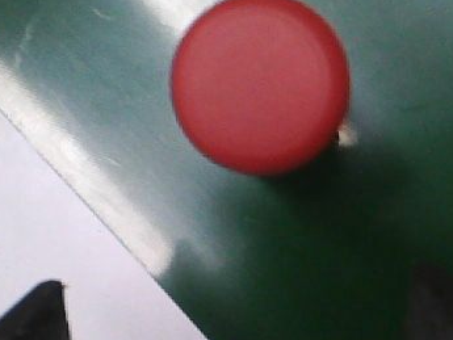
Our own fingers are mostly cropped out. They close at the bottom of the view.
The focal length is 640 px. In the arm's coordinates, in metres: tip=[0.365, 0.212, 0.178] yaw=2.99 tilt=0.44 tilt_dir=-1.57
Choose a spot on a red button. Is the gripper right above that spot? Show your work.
Red button: pixel (260, 76)
Going straight down, the gripper lands at: (267, 268)
Gap right in the image ≈ 0.003 m
Gap up in the image ≈ 0.045 m
Image right, in the arm's axes = (cos(yaw), sin(yaw)) = (cos(2.99), sin(2.99)) = (-0.989, 0.151)
Image up, in the arm's axes = (-sin(yaw), cos(yaw)) = (-0.151, -0.989)
Move = gap right * image right + gap up * image up = 0.003 * (-0.989, 0.151) + 0.045 * (-0.151, -0.989) = (-0.010, -0.044) m
New position = tip + move = (0.365, 0.212) + (-0.010, -0.044) = (0.355, 0.168) m
Distance to move = sqrt((-0.010)^2 + (-0.044)^2) = 0.045 m
Lined up (within 0.02 m)? 0.045 >= 0.02, so no
